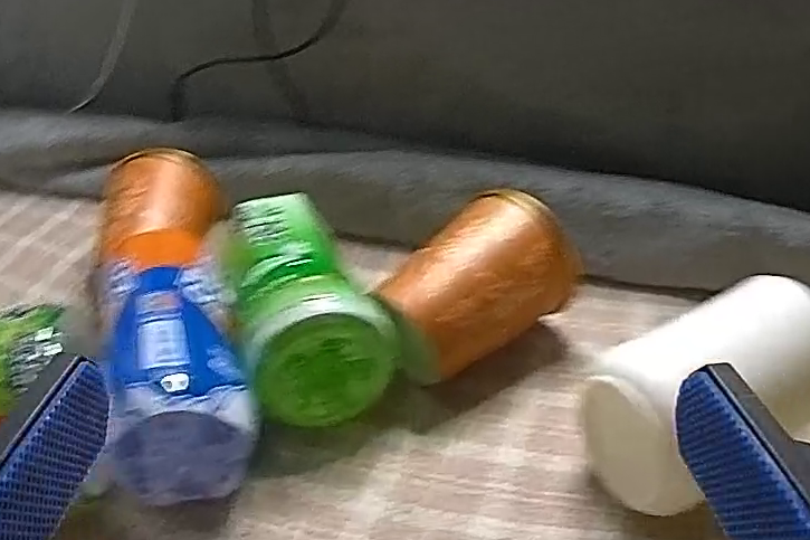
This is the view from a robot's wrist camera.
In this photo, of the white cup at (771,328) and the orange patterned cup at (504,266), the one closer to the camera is the white cup.
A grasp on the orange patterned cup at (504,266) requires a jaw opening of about 2.4 in.
